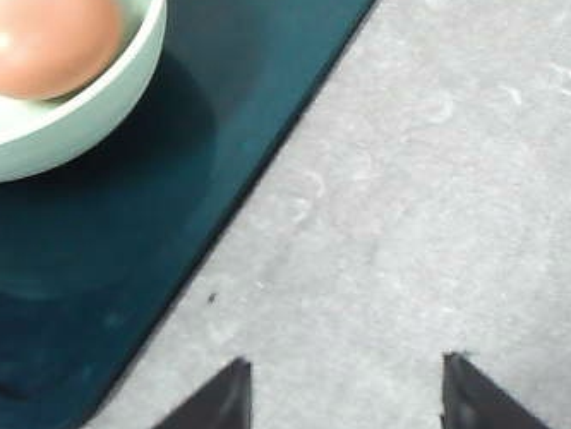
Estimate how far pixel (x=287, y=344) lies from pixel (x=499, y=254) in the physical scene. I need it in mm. 83 mm.
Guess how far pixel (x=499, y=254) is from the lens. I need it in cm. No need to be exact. 28 cm.
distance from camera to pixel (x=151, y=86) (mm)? 318 mm.
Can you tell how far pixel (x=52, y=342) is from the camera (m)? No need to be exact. 0.27 m.
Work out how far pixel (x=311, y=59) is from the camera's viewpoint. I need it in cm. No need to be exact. 31 cm.
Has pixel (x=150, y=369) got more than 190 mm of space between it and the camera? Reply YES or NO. YES.
